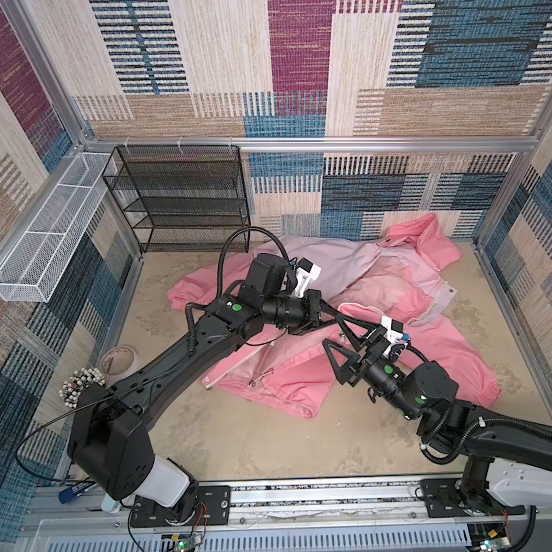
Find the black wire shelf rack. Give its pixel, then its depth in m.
(174, 197), 1.119 m
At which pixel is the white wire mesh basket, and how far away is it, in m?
(31, 270), 0.714 m
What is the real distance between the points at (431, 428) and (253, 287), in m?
0.358
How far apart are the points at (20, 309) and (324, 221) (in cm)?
84.6
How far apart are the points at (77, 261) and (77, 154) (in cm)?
27.0
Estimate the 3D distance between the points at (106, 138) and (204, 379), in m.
0.678
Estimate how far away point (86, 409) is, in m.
0.409
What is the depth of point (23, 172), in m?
0.762
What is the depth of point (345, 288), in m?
1.060
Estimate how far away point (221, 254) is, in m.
0.713
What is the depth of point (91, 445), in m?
0.448
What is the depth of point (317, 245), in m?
1.163
